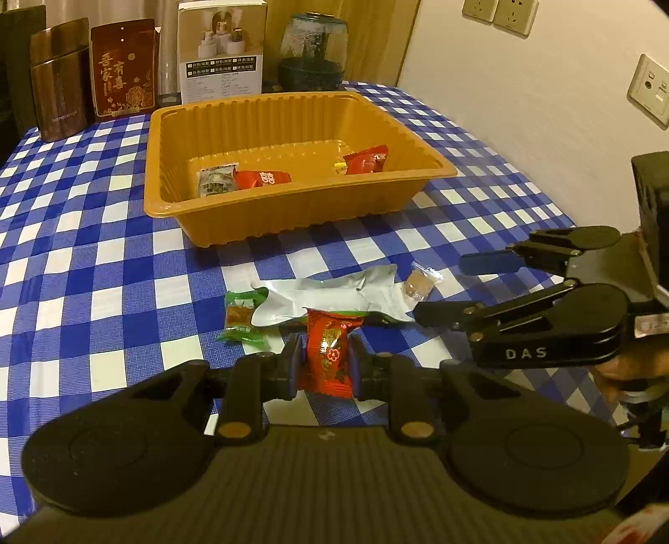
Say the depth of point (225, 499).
0.040 meters from the camera.
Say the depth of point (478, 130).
0.546 meters from the camera.
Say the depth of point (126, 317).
0.189 meters from the camera.
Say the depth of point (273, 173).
0.284 meters from the camera.
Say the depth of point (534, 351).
0.118 meters from the camera.
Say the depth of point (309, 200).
0.243 meters from the camera.
